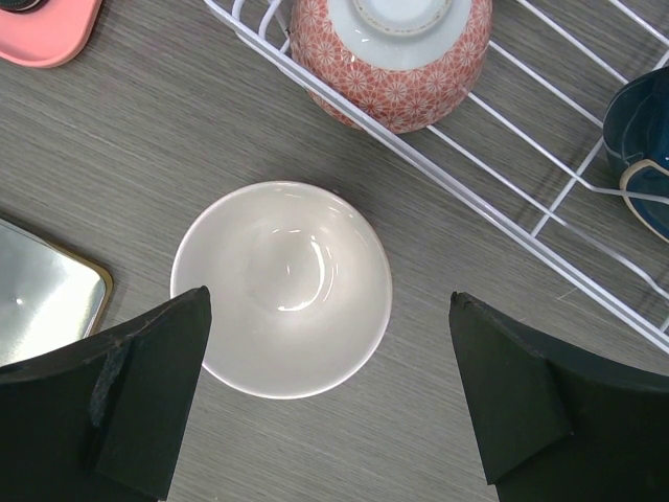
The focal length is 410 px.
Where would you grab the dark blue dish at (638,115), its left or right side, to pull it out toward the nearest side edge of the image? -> right
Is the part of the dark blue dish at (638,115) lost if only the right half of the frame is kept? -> no
